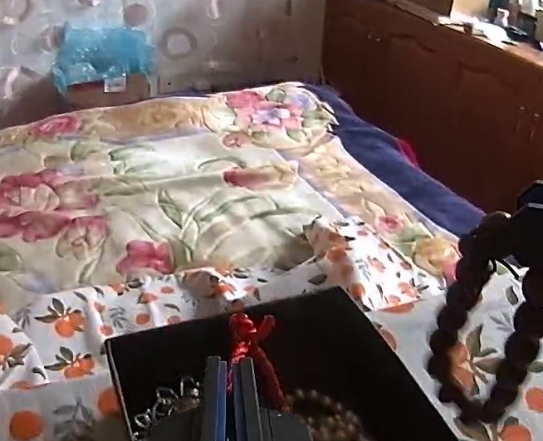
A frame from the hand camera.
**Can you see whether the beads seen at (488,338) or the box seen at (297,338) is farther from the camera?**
The beads is more distant.

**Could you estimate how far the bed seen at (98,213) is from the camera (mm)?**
909 mm from the camera.

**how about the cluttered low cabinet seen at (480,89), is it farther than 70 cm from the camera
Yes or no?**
yes

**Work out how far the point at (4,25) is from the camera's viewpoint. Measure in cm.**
Somewhere near 158.7 cm.

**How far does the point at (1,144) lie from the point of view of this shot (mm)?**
1106 mm from the camera.

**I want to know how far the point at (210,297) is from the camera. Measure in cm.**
Roughly 70.8 cm from the viewpoint.

